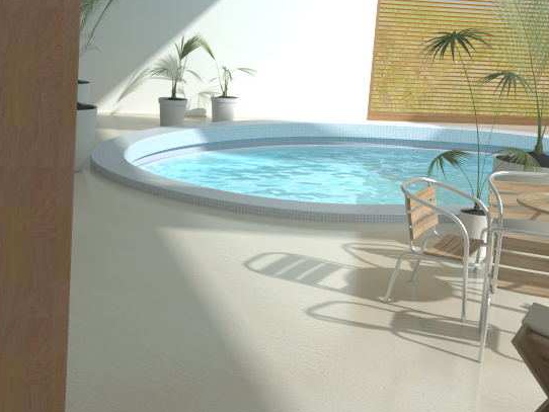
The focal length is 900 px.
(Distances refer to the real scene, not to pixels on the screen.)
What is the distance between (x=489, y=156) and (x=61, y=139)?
1135 centimetres

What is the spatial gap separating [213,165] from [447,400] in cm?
705

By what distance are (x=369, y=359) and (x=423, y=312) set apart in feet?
3.03

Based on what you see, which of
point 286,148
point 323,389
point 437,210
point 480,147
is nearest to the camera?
point 323,389

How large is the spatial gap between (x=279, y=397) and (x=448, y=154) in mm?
3204

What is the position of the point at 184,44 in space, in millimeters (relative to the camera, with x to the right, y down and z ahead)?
(-1326, -2403, 13155)

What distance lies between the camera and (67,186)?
2.83 m

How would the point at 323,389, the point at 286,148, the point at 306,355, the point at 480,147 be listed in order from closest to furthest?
the point at 323,389 → the point at 306,355 → the point at 286,148 → the point at 480,147

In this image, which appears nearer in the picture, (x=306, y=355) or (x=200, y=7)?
(x=306, y=355)

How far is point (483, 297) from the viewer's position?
5.27 meters

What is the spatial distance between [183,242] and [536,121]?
10194 mm

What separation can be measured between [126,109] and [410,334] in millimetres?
8751

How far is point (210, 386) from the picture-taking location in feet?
14.0

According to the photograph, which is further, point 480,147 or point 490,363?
point 480,147

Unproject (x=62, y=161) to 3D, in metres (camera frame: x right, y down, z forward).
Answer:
(-0.67, -0.14, 2.81)

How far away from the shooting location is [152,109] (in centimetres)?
1325

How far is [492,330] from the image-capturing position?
17.6ft

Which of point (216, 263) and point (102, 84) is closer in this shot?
point (216, 263)

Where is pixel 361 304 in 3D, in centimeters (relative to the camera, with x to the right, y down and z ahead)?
(53, 60, 562)

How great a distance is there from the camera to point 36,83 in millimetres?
2725

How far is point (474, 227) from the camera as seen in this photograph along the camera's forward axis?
6841 mm

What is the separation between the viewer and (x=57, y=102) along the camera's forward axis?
9.04 feet

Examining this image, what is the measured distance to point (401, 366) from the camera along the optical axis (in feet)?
15.5
